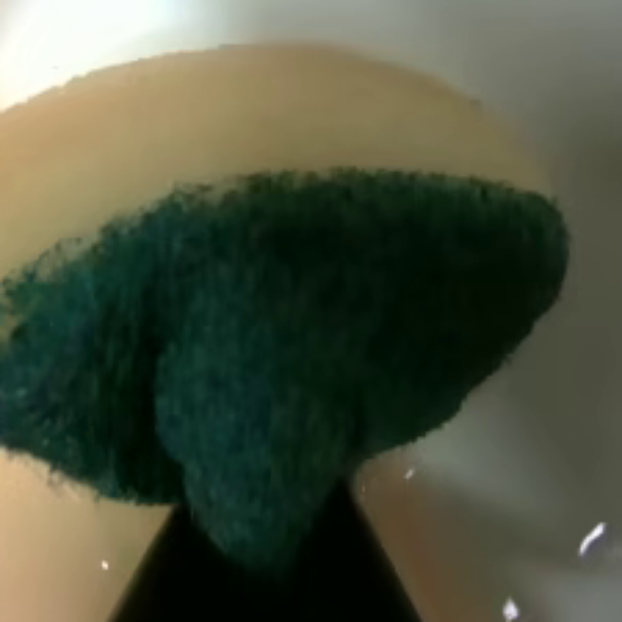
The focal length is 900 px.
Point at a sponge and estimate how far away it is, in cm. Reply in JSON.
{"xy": [225, 250], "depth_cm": 7.2}
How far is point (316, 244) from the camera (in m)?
0.07
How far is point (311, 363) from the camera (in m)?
0.07
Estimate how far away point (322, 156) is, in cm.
7.5
